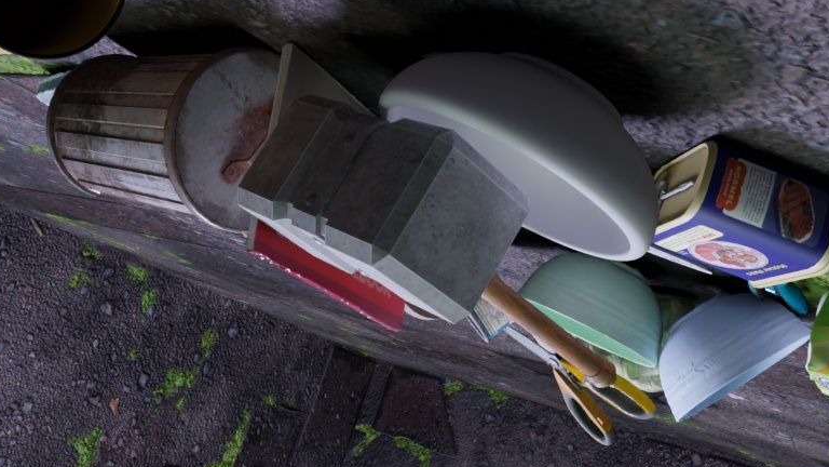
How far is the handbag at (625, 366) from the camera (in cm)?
108.0
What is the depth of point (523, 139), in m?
0.545
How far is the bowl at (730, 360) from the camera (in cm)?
92.3
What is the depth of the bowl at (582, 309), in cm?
96.7
